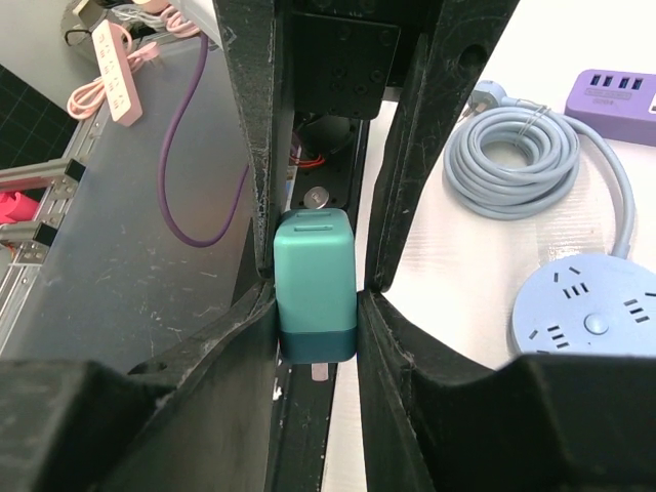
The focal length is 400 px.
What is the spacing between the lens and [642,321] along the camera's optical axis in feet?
0.881

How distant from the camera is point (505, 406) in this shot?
3.4cm

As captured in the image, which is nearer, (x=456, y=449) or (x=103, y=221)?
(x=456, y=449)

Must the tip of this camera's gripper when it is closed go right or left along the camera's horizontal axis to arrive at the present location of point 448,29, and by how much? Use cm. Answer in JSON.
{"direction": "right", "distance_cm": 3.6}

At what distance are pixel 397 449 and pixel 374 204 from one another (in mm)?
89

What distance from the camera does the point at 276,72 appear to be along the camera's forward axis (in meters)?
0.116

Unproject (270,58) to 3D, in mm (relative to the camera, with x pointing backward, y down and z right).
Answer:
(-114, -53, -16)

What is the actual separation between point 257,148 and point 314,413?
29.7 centimetres

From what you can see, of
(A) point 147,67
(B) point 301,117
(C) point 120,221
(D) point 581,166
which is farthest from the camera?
(A) point 147,67

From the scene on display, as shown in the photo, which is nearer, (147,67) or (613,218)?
(613,218)

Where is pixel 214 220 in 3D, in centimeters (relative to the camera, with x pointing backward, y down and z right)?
(-51.1, -2.8, -14.1)

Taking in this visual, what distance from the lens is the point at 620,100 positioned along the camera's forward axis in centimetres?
33.9

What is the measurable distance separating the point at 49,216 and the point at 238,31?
69.6cm

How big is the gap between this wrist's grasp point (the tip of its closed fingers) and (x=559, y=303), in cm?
22.7

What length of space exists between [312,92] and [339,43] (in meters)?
0.026

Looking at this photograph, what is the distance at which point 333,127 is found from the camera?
0.438 meters

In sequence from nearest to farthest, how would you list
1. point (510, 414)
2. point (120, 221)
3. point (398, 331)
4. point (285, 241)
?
1. point (510, 414)
2. point (398, 331)
3. point (285, 241)
4. point (120, 221)

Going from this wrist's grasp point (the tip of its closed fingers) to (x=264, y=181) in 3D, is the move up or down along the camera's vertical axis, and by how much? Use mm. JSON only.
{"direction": "up", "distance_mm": 38}

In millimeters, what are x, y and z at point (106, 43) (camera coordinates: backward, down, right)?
(-757, -379, -417)

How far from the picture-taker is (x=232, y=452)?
0.233 feet

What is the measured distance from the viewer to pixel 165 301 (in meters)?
0.484

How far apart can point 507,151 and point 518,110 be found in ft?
0.123

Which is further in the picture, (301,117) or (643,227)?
(301,117)

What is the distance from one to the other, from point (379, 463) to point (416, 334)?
0.028m

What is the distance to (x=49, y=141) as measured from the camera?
1.167m

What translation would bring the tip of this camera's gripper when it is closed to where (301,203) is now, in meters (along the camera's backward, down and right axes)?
(-0.315, -0.064, -0.025)

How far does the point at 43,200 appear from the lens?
686 mm
